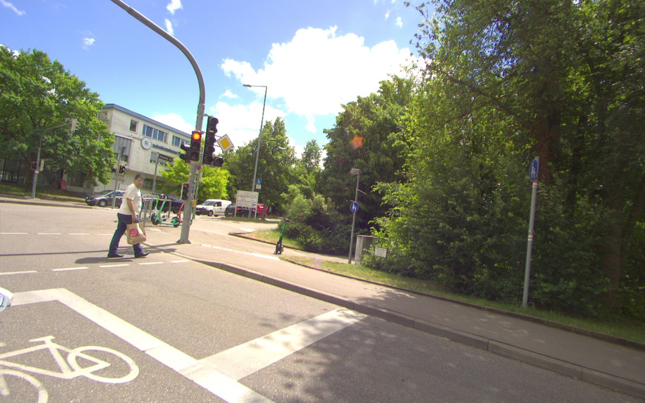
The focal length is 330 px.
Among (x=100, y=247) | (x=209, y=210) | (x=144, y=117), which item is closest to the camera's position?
(x=100, y=247)

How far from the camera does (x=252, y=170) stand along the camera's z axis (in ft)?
87.6

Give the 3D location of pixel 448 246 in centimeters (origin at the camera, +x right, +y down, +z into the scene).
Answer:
(304, 84, 809)

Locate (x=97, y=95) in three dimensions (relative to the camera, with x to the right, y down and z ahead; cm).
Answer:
(-2196, -1075, 3212)

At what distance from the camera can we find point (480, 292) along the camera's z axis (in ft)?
25.3

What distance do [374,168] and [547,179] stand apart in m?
13.5

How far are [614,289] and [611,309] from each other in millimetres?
1889

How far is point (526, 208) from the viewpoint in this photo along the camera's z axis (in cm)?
763

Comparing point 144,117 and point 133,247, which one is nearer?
point 133,247

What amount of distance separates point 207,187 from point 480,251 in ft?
133

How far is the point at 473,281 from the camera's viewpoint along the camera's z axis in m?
7.73

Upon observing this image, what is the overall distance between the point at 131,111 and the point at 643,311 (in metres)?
46.0

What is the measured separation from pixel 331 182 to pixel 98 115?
103ft

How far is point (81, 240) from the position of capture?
8.23 metres

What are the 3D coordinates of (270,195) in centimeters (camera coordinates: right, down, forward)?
(-420, -115, 2612)

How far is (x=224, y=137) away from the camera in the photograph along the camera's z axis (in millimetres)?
12450

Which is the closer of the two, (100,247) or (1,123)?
(100,247)

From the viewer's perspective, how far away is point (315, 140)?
3610cm

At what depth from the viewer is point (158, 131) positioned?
43.6m

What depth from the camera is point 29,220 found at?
10.9 m

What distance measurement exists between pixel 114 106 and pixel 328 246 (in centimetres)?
3282

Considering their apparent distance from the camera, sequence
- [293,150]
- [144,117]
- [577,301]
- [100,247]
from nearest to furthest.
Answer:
1. [577,301]
2. [100,247]
3. [293,150]
4. [144,117]
